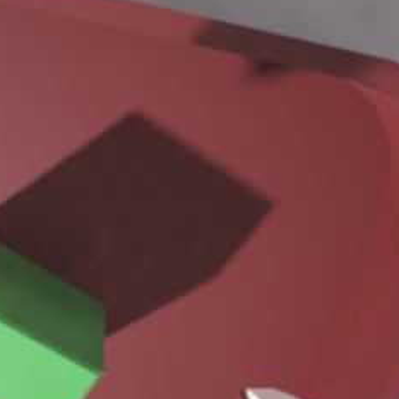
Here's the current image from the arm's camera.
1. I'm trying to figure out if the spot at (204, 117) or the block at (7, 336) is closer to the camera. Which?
block at (7, 336)
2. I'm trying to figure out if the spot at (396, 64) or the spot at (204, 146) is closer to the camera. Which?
spot at (396, 64)
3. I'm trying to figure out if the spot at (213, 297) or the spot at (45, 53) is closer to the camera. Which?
spot at (45, 53)
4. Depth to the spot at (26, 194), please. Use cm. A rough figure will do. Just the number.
19
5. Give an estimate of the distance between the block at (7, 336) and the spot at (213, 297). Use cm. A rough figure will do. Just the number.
8
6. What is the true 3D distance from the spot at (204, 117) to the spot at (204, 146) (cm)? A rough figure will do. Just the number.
1
